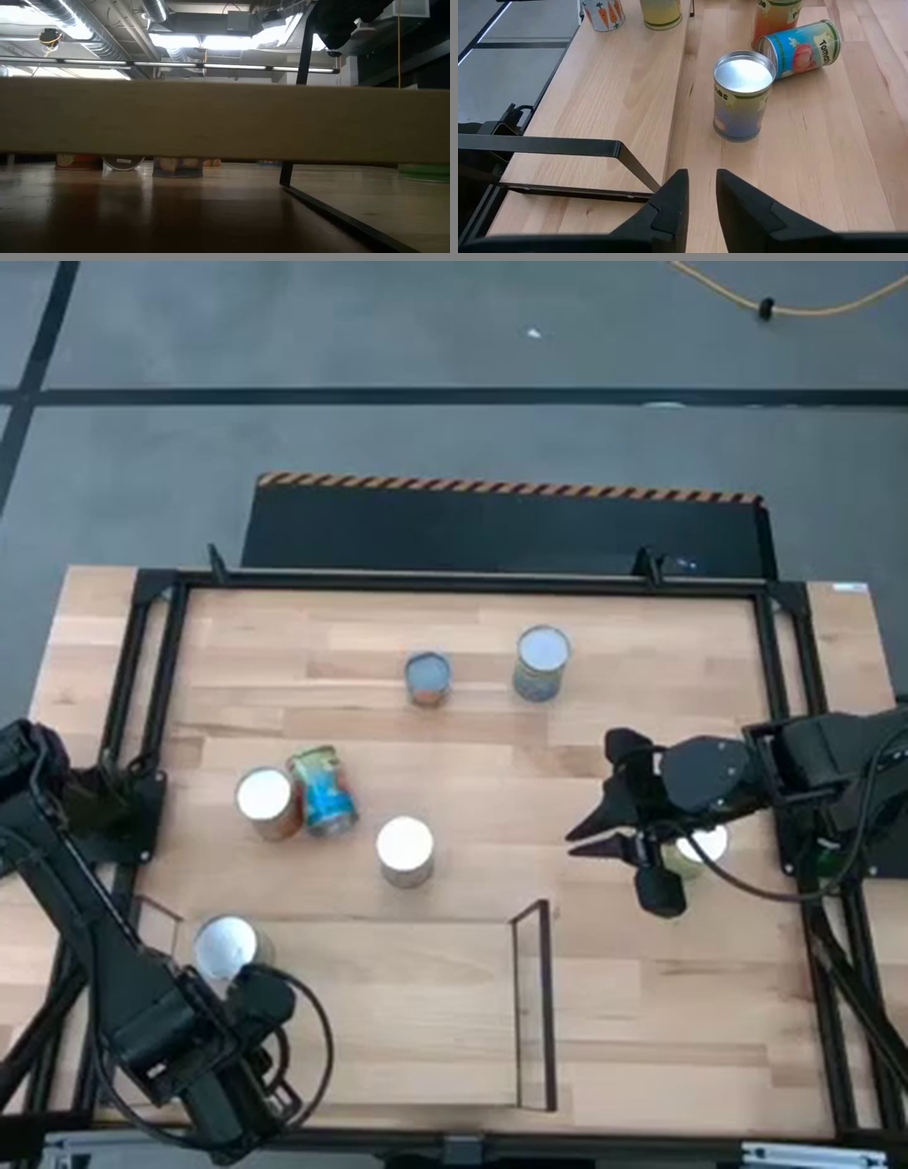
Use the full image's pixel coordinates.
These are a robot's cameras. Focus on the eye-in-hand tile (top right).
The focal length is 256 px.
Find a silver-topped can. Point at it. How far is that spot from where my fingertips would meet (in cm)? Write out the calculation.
Where the fingertips would meet: pixel (705, 185), depth ~ 10.9 cm
Silver-topped can: pixel (742, 93), depth ~ 26.9 cm
Ahead = object depth - fingertip depth = 26.9 - 10.9 = 16.0 cm
Right of the fingertips ~ 5.5 cm
Down from the fingertips ~ -6.9 cm
Total distance = sqrt(ahead**2 + right**2 + down**2) = sqrt(16.0**2 + 5.5**2 + (-6.9)**2) = 18.3 cm
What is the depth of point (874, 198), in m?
0.288
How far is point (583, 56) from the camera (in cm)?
40.8
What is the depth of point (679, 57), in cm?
38.4
